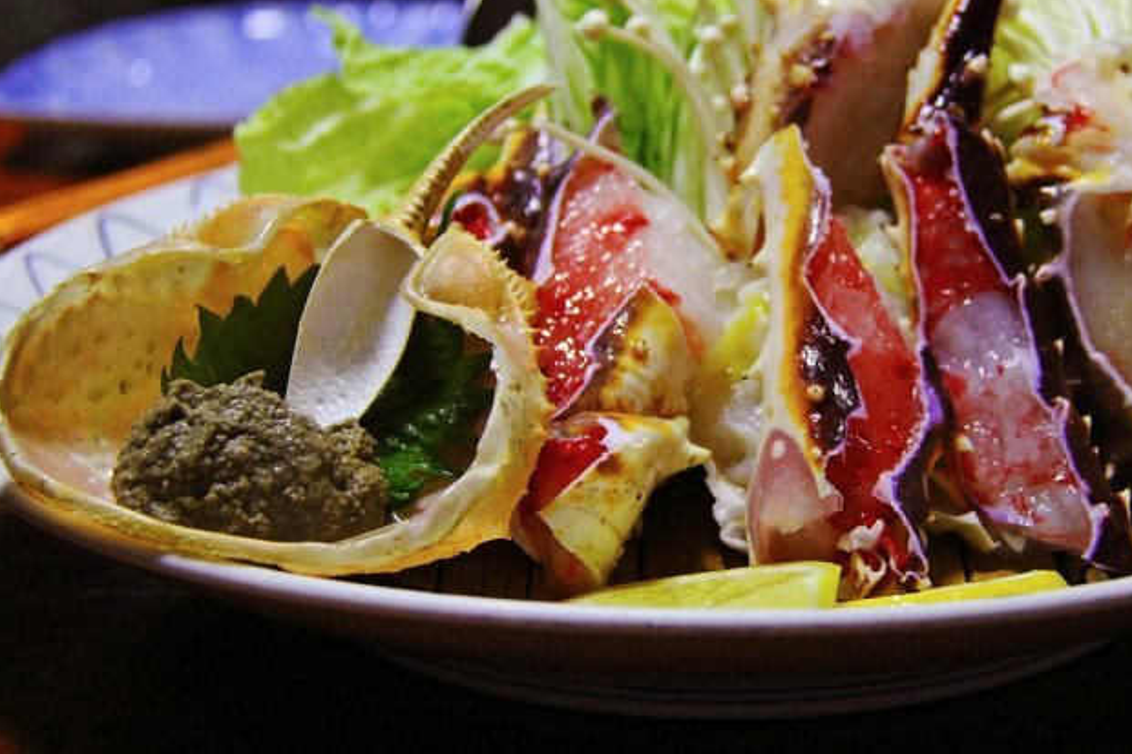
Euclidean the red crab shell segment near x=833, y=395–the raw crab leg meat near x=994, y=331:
3.9cm.
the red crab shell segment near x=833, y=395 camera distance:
44.8cm.
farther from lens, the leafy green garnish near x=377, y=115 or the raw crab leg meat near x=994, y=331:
The leafy green garnish.
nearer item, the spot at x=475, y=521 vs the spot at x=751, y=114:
The spot at x=475, y=521.
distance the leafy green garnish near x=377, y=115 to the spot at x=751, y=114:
14.1cm.
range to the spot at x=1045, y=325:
46.5cm.
